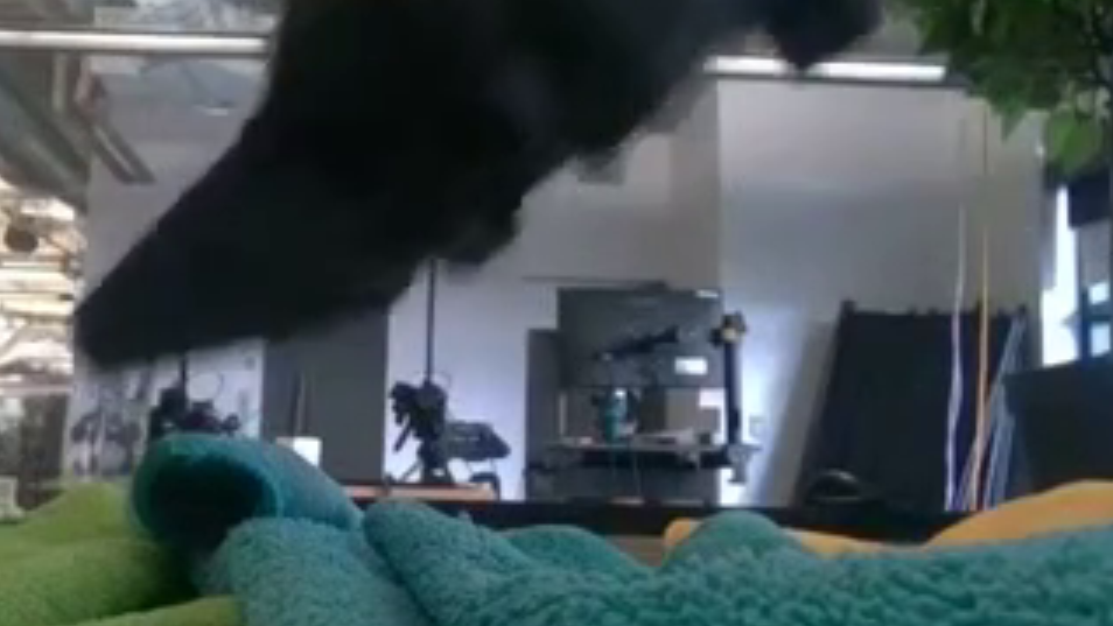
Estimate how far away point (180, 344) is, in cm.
26.2
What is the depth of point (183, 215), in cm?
22.5
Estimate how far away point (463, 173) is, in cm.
21.8
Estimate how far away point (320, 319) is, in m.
0.282
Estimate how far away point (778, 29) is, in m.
0.315
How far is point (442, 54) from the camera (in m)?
0.215
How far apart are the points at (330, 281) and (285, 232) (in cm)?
1.3
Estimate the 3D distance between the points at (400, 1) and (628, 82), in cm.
7.0
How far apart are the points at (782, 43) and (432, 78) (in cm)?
14.6
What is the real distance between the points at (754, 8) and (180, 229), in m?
0.156
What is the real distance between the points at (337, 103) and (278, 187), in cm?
2.1
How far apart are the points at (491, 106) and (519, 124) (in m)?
0.006
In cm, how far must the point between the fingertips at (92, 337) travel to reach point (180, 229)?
3.5
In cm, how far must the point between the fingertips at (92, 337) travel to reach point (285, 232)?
4.9
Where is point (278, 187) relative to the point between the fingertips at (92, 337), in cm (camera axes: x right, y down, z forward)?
4.1, -3.0, -1.3
